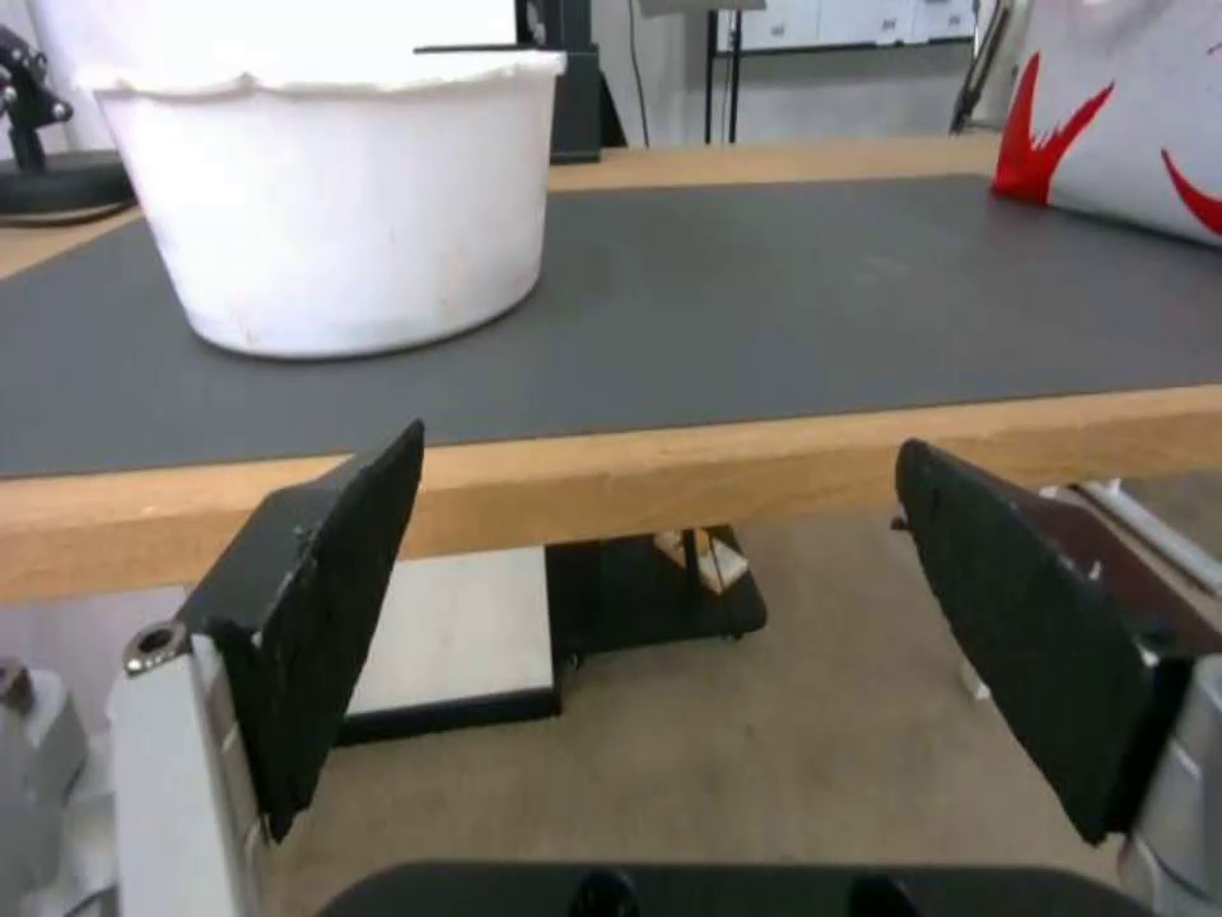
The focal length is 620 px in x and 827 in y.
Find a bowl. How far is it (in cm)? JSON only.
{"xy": [331, 205], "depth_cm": 25.5}
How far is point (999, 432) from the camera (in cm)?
24.5
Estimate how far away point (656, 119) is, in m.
3.060
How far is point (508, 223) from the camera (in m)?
0.314
